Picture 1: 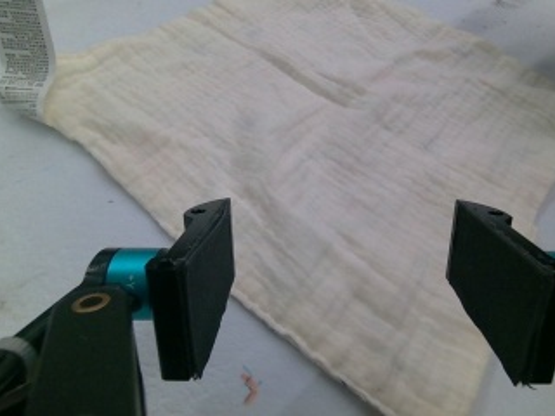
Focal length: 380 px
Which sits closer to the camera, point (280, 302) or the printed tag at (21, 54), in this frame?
point (280, 302)
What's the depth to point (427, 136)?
234 mm
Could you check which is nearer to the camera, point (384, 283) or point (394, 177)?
point (384, 283)
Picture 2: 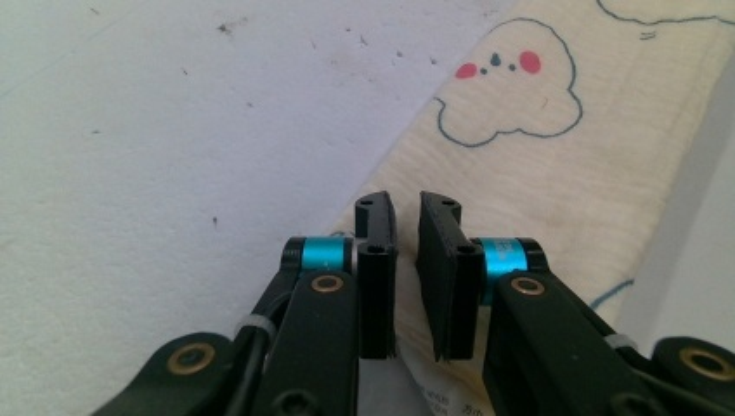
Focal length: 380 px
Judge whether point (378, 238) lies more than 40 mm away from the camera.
yes
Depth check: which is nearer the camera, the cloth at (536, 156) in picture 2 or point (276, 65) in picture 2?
the cloth at (536, 156) in picture 2
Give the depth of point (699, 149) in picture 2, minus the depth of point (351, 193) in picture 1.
-65 mm
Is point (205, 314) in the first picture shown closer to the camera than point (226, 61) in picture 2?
yes
